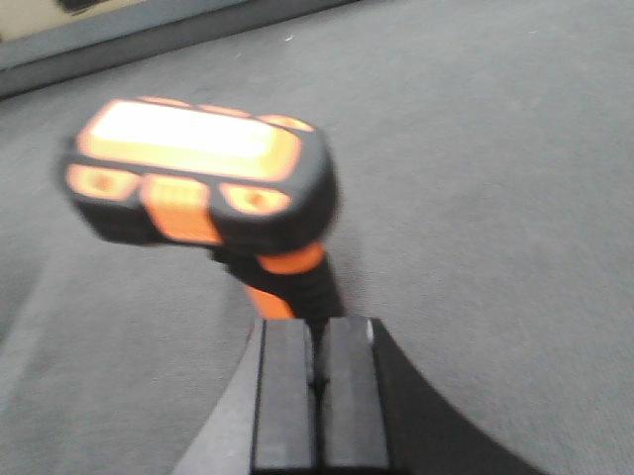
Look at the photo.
Prompt: Tell me if the point at (x=86, y=302) is farther away than the point at (x=320, y=383). Return a boolean.
Response: true

Prompt: What is the depth value of the point at (x=478, y=264), in cm?
Response: 32

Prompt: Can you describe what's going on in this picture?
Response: A chunky black device with bright orange panels stands on a plain dark grey surface, slightly blurred. Two dark gripper fingers reach in from the bottom of the view, just in front of it.

Prompt: How much distance separates the camera from the scanner gun at pixel (x=199, y=178), in cm?
Response: 18

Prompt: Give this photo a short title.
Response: Orange and black device near gripper

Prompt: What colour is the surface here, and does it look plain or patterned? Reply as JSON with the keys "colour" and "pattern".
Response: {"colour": "dark grey", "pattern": "plain"}

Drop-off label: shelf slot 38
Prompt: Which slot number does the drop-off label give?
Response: The label gives slot 38.

